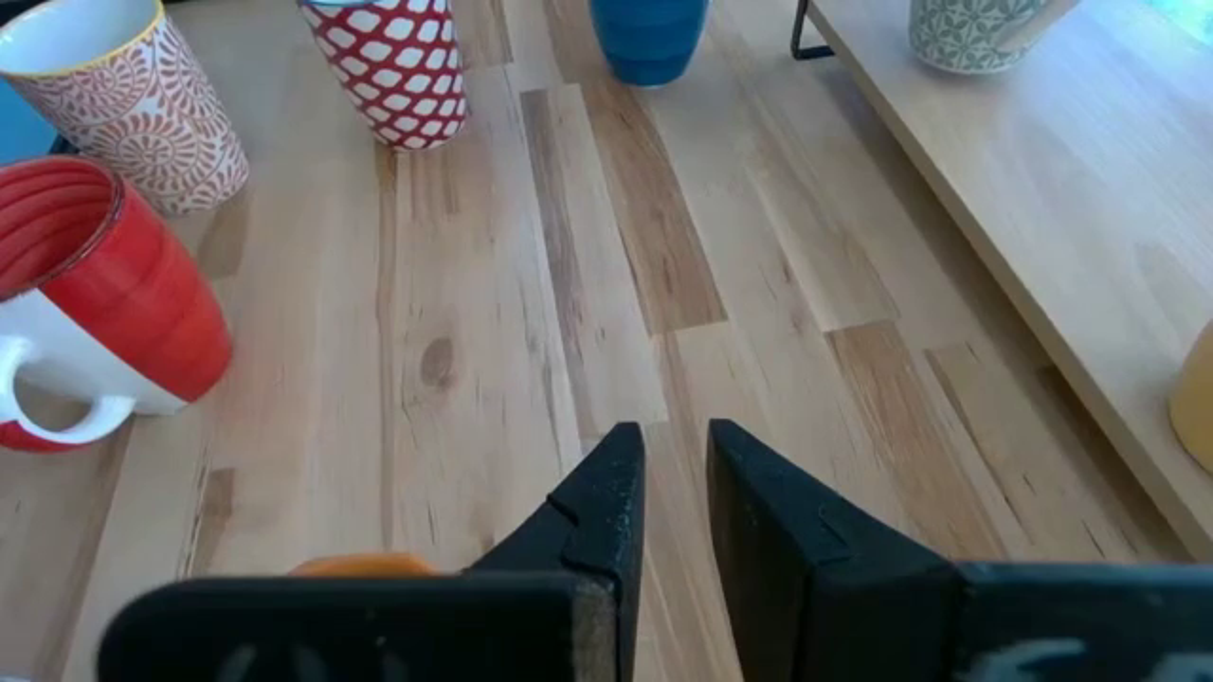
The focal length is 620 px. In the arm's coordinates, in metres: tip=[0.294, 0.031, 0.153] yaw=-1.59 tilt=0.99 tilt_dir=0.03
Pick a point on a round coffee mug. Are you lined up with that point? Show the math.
Round coffee mug: at (116, 340)
Going straight down, the gripper lands at: (677, 633)
Error right in the image ≈ -0.228 m
Error up in the image ≈ 0.100 m
Image right, in the arm's axes = (cos(yaw), sin(yaw)) = (cos(-1.59), sin(-1.59)) = (-0.019, -1.000)
Image up, in the arm's axes = (-sin(yaw), cos(yaw)) = (1.000, -0.019)
Move = error right · image right + error up · image up = -0.228 · (-0.019, -1.000) + 0.100 · (1.000, -0.019) = (0.104, 0.226) m
New position = tip + move = (0.294, 0.031) + (0.104, 0.226) = (0.398, 0.257) m
Length of the move = √(0.104² + 0.226²) = 0.249 m
Lined up (within 0.02 m)? 0.249 ≥ 0.02, so no
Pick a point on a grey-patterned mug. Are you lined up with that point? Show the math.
Grey-patterned mug: at (975, 36)
Going straight down, the gripper lands at: (677, 633)
Error right in the image ≈ 0.176 m
Error up in the image ≈ 0.279 m
Image right, in the arm's axes = (cos(yaw), sin(yaw)) = (cos(-1.59), sin(-1.59)) = (-0.019, -1.000)
Image up, in the arm's axes = (-sin(yaw), cos(yaw)) = (1.000, -0.019)
Move = error right · image right + error up · image up = 0.176 · (-0.019, -1.000) + 0.279 · (1.000, -0.019) = (0.276, -0.181) m
New position = tip + move = (0.294, 0.031) + (0.276, -0.181) = (0.570, -0.150) m
Length of the move = √(0.276² + (-0.181)²) = 0.330 m
Lined up (within 0.02 m)? 0.330 ≥ 0.02, so no
